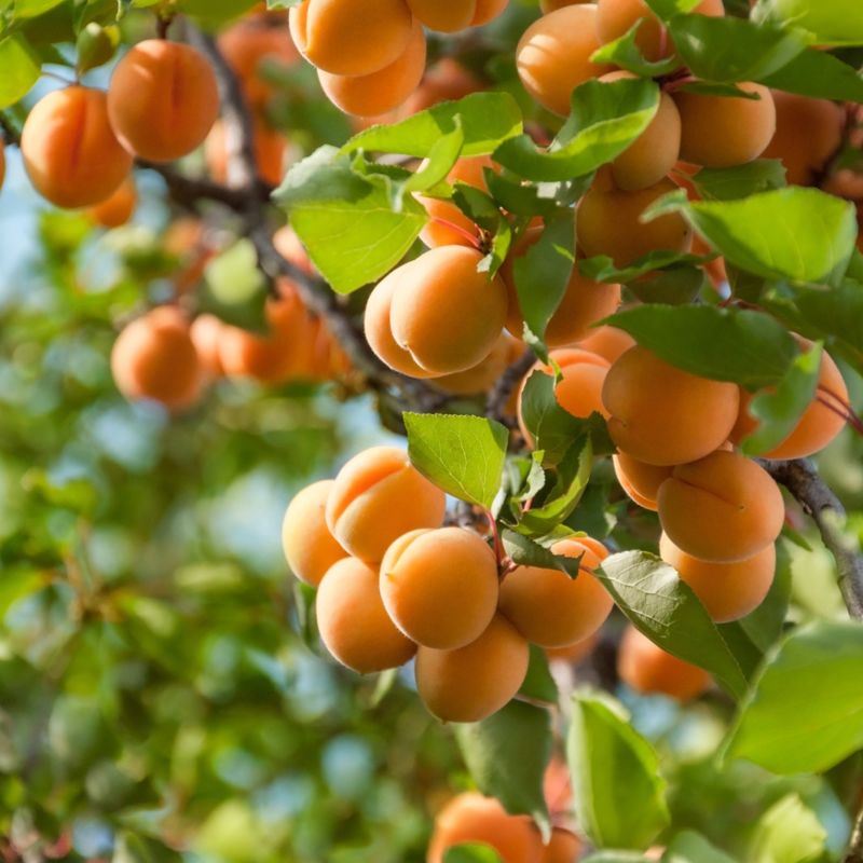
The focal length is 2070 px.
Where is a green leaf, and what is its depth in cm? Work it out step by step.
Position in the image: (714, 340)
Edge pixels: (606, 318), (794, 357)
Span in pixels = √((794 - 606)² + (357 - 318)²) = 192 px
Real span ≈ 6.2 cm
Distance from the camera = focal length × real span / span in pixels = 2070 × 6.2 / 192 = 66.8 cm
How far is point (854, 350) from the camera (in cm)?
67.7
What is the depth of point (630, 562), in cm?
74.2
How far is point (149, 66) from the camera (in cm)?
93.7
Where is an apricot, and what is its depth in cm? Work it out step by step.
Position in the image: (666, 410)
Edge pixels: (603, 388), (729, 432)
Span in pixels = √((729 - 603)² + (432 - 388)²) = 133 px
Real span ≈ 4.6 cm
Distance from the camera = focal length × real span / span in pixels = 2070 × 4.6 / 133 = 71.6 cm
